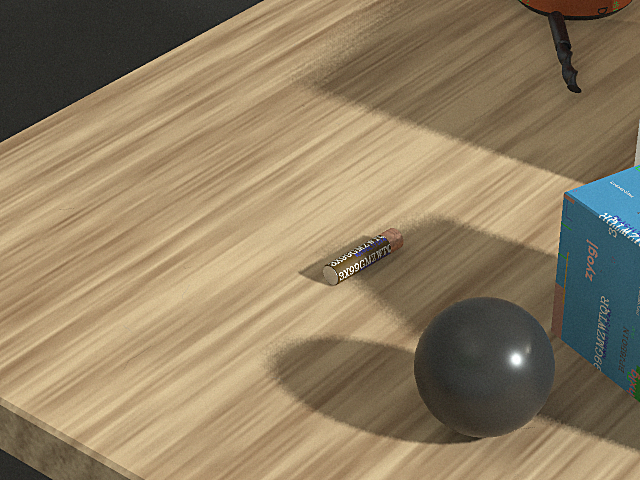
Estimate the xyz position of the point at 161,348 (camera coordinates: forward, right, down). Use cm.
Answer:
(76.1, -6.9, 4.7)

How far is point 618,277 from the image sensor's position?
715mm

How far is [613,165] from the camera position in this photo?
0.888 m

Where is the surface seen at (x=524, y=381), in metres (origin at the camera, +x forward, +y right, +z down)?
(0.680, 0.080, 0.055)

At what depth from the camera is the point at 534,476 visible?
27.25 inches

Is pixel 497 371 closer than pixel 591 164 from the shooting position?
Yes

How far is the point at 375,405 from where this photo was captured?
0.729 metres

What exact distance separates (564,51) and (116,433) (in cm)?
39.0

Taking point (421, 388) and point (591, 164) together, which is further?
point (591, 164)

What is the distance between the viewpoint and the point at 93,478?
71.1cm

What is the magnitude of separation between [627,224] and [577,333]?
66 mm

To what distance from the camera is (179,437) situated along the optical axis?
0.711 meters

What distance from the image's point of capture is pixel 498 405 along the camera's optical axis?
0.680m

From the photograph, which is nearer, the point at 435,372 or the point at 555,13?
the point at 435,372

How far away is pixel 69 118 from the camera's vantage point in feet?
3.042

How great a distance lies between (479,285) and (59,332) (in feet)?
0.629

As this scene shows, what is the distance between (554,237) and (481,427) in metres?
0.171
